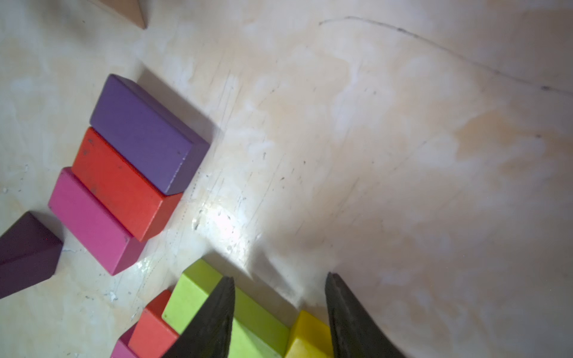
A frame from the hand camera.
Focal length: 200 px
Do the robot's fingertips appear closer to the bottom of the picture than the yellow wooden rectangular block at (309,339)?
No.
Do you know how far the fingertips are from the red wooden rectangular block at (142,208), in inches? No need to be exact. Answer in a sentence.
Right now, the red wooden rectangular block at (142,208) is 3 inches from the gripper tips.
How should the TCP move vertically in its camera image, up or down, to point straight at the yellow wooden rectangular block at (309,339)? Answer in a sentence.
As shown by the wrist cam, the gripper reaches the yellow wooden rectangular block at (309,339) in aim by moving down.
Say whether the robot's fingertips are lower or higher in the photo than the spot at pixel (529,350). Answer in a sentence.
The robot's fingertips are higher in the photo.
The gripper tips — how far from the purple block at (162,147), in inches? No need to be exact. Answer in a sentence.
From the fingertips, the distance to the purple block at (162,147) comes to 3 inches.
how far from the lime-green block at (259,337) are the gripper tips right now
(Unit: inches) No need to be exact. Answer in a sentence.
The lime-green block at (259,337) sits 1 inch from the gripper's fingertips.
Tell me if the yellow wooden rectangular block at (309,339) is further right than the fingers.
Yes
